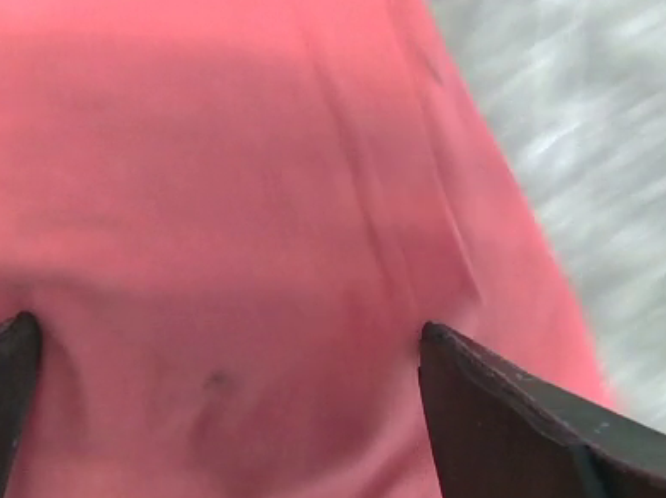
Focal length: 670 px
Operator: depth from camera for the spot at column 408, row 149
Report lengths in millimeters.
Robot: 170
Operator: Is the camera more than 230mm away from the spot at column 96, row 127?
Robot: no
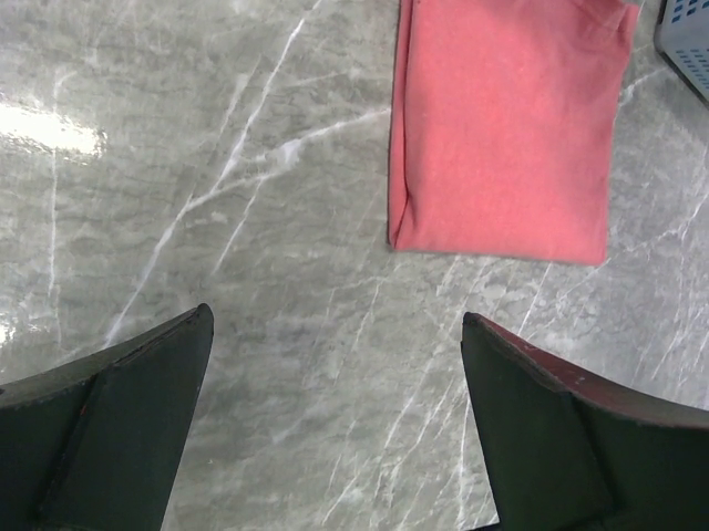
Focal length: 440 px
Operator: depth from camera for the spot at column 218, row 241
Report lengths in millimeters.
Robot: 231
Operator: Is the camera more than 160mm away from the spot at column 531, row 239?
Robot: yes
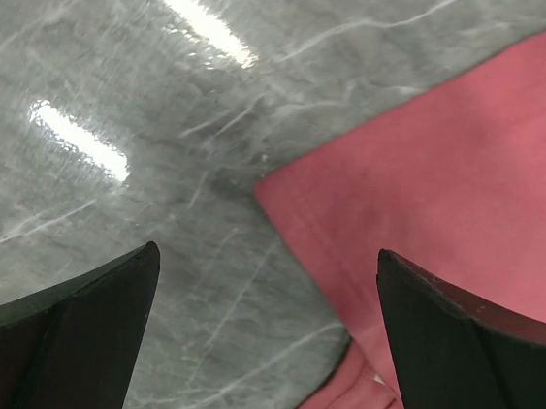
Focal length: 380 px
Operator: depth from camera for the spot at column 449, row 126
Report lengths in millimeters.
Robot: 191
Operator: Is the camera more than 300mm away from the spot at column 49, row 61?
Robot: no
